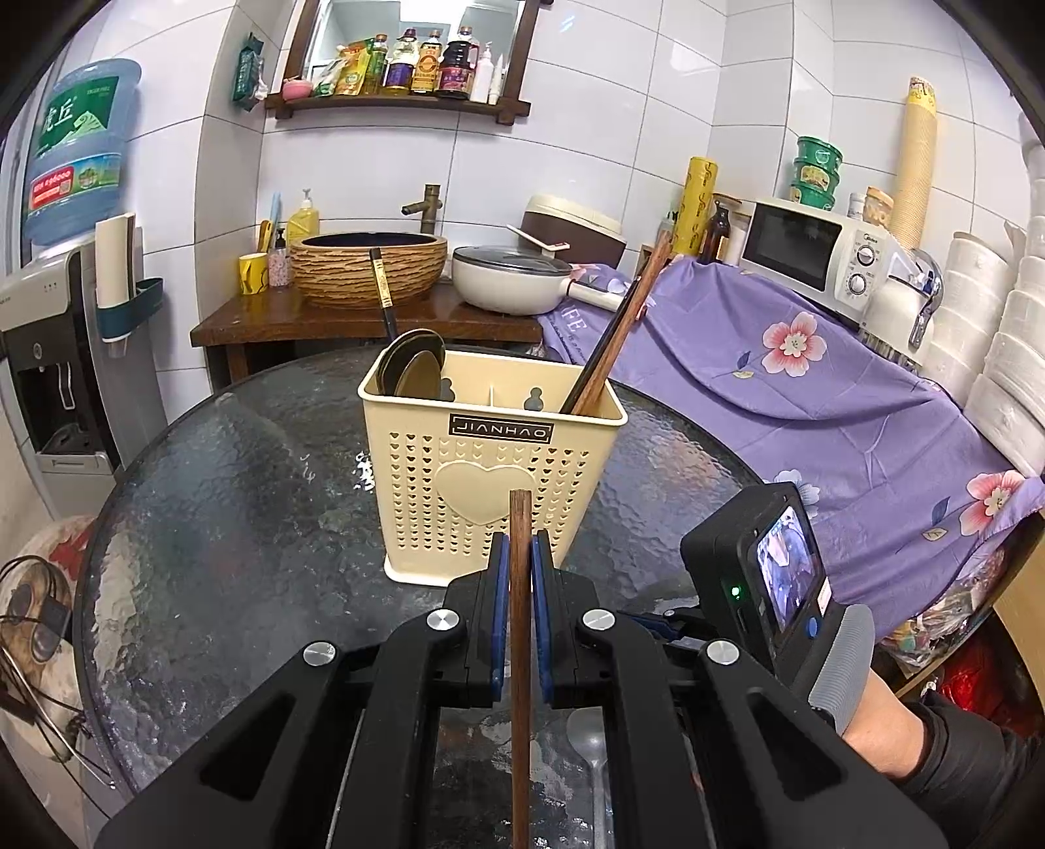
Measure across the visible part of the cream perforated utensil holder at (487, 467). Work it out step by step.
True size ≈ 13.7 cm
Edges: (374, 477), (613, 441)
Size in the image = √((613 - 374)² + (477 - 441)²) = 242 px
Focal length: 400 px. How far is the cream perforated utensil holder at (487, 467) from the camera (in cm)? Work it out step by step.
Depth = focal length × true size / size in the image = 400 × 13.7 / 242 = 22.6 cm
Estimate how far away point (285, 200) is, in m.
0.878
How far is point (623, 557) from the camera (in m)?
0.336
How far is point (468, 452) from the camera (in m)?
0.212
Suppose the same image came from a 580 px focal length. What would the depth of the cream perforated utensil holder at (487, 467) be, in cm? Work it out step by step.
Depth = focal length × true size / size in the image = 580 × 13.7 / 242 = 32.8 cm
